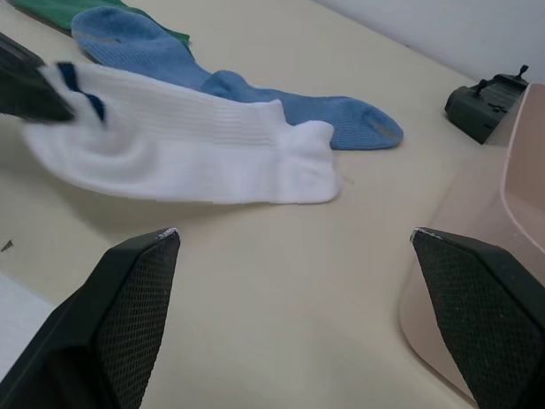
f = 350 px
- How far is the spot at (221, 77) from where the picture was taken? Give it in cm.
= 32
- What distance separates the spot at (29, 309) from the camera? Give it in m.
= 0.15
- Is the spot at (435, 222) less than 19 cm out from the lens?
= No
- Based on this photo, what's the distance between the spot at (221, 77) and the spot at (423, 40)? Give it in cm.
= 45
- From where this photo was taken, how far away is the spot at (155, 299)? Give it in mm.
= 80
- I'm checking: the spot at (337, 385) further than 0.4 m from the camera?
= No
